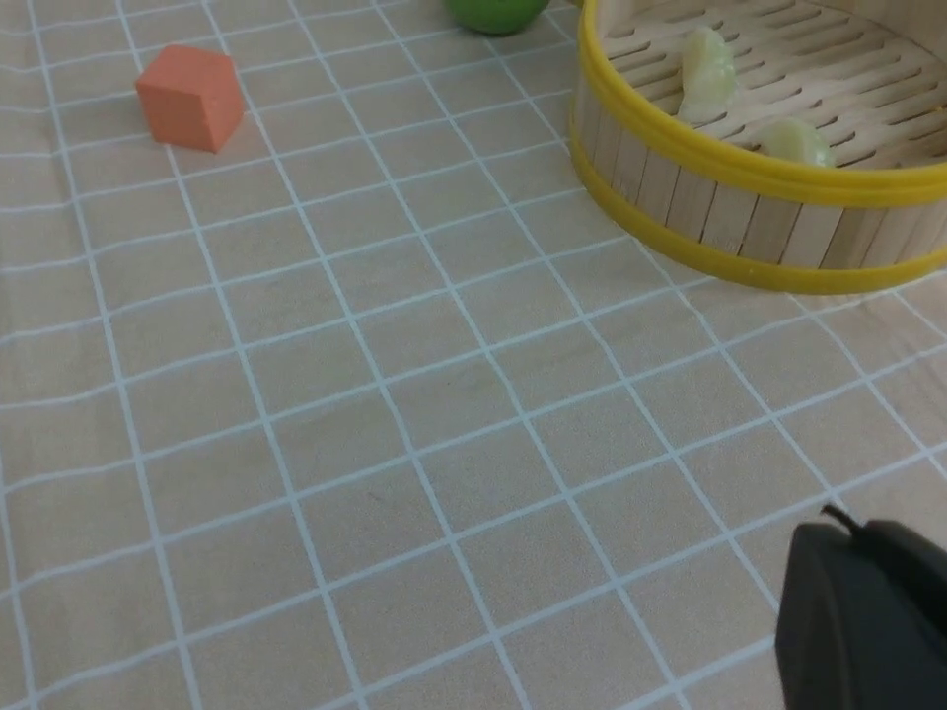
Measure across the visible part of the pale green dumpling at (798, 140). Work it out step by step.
Actual span: about 3.4 cm
Edges: (760, 133), (830, 147)
Span in pixels = sqrt((830 - 760)^2 + (147 - 133)^2) = 71 px
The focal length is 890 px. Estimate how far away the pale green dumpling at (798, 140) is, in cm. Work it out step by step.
Depth = focal length * actual span / span in pixels = 890 * 3.4 / 71 = 42.6 cm
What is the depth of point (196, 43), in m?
0.513
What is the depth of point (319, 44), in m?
0.519
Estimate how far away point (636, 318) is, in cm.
39.8
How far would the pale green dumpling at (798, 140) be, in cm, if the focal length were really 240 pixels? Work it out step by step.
Depth = focal length * actual span / span in pixels = 240 * 3.4 / 71 = 11.5 cm
